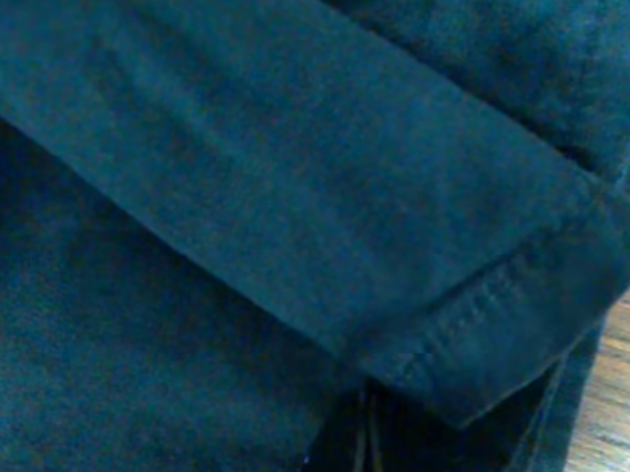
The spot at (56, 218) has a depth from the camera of 127 mm.
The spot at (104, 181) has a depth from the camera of 118 mm.
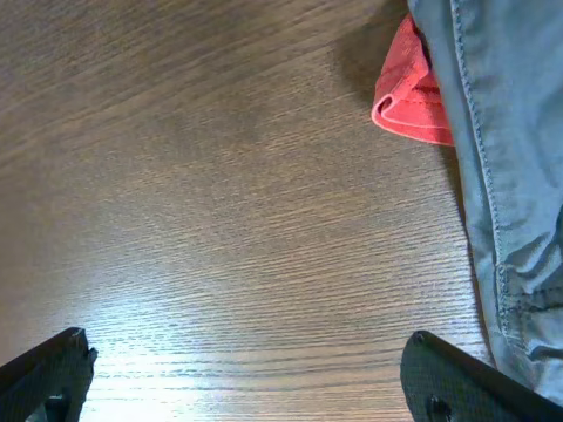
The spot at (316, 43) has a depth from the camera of 162 mm.
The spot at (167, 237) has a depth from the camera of 208 mm.
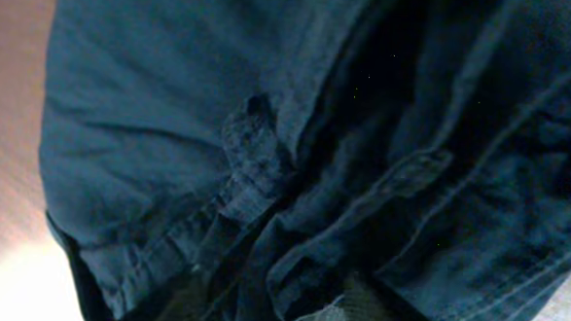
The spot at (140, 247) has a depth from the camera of 131 mm.
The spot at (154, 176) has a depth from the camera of 133 mm.
